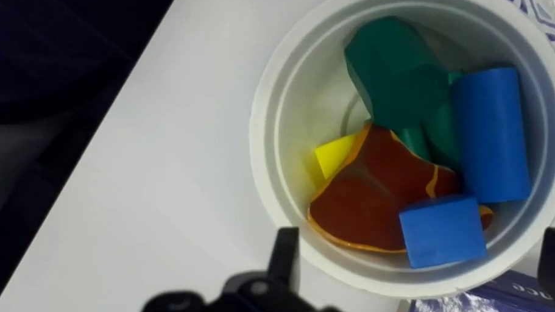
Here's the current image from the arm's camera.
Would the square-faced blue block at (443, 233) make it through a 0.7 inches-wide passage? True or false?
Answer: False.
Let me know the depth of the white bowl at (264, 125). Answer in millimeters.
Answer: About 221 millimeters.
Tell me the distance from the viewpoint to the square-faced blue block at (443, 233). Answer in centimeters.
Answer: About 22.3 centimeters.
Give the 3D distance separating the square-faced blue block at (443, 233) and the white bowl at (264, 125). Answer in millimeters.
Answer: About 104 millimeters.
